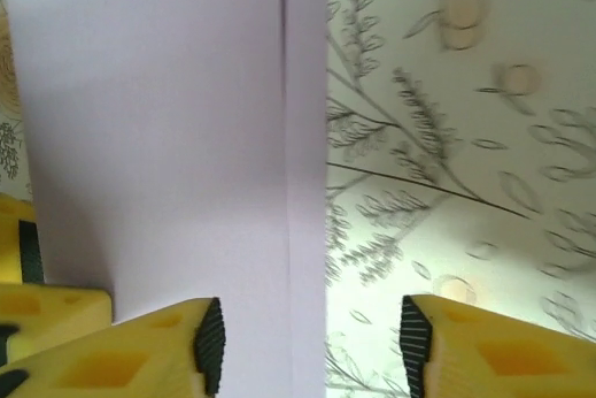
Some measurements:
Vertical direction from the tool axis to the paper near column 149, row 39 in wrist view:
up
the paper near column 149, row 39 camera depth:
12.1 cm
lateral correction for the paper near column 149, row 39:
left
